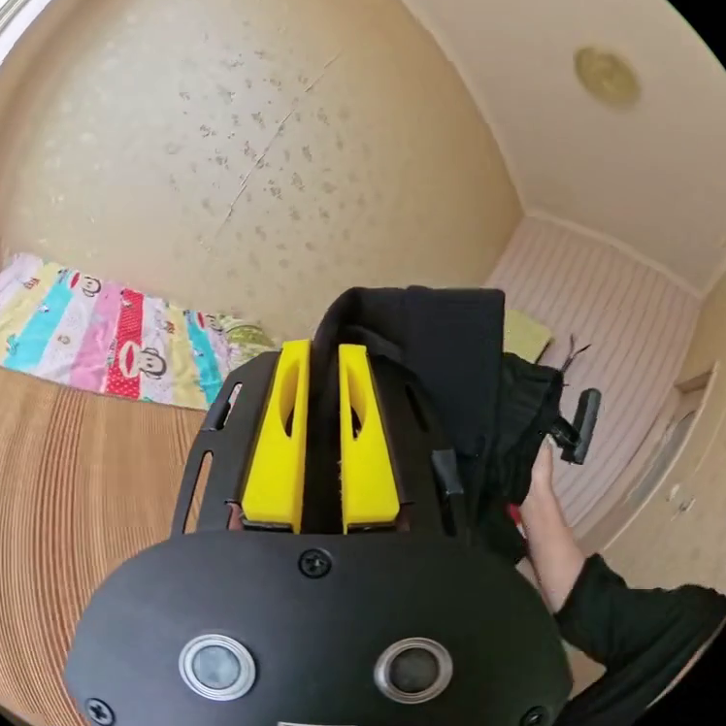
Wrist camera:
The estimated distance from the surface at (x=209, y=262) to the surface at (x=159, y=253) is 291 millimeters.
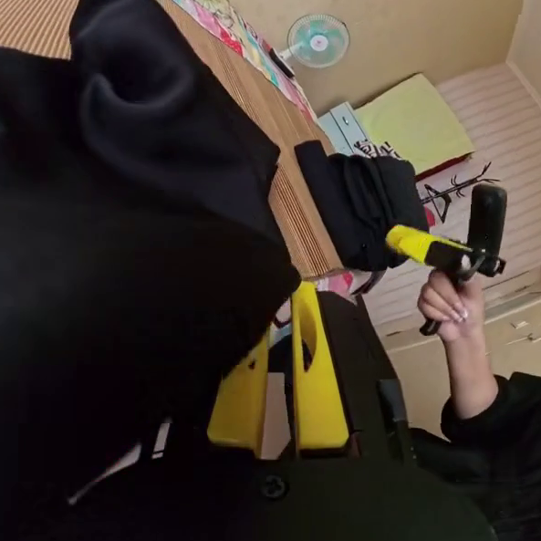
The estimated distance from the surface at (x=357, y=255) to the surface at (x=462, y=165) is 2830 millimeters.
